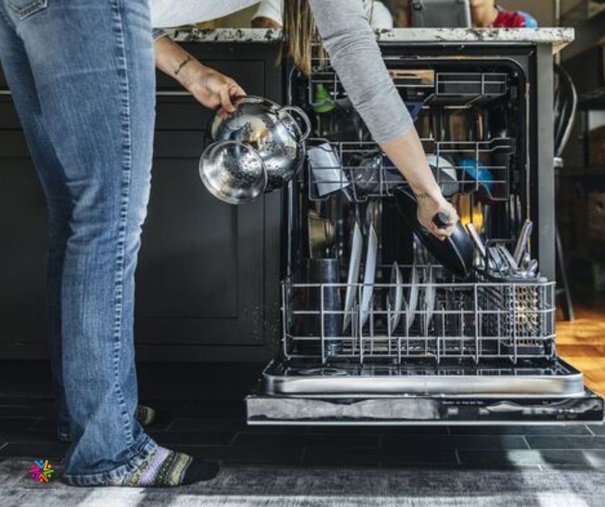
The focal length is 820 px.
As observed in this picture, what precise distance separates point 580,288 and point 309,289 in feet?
11.4

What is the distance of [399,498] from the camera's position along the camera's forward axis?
4.05 ft

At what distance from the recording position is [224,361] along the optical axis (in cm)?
204

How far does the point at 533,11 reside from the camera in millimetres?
5746

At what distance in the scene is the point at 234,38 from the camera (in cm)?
190

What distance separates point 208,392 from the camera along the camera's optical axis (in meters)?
2.02

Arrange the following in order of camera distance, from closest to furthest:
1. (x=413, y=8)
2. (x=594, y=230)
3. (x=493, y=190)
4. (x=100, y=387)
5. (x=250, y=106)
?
1. (x=100, y=387)
2. (x=250, y=106)
3. (x=493, y=190)
4. (x=413, y=8)
5. (x=594, y=230)

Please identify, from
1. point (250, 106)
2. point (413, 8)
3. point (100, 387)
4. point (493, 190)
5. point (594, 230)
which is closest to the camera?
point (100, 387)

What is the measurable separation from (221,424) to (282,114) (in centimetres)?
66

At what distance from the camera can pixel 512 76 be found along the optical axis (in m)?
1.81

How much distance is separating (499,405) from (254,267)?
0.86 metres

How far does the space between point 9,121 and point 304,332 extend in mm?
957

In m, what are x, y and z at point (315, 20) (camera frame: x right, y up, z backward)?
(0.02, 0.37, -1.30)

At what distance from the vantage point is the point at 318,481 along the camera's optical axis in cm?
132

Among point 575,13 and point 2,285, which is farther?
point 575,13

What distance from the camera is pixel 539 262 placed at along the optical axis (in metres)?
1.84

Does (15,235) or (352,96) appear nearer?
(352,96)

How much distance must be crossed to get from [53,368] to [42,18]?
678 millimetres

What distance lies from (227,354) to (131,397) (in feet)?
2.46

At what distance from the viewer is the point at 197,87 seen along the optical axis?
5.07 feet

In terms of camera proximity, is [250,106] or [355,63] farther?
[250,106]

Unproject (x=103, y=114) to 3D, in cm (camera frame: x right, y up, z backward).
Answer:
(-29, 20, -118)

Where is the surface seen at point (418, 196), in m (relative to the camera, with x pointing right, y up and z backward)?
(0.19, 0.09, -1.35)
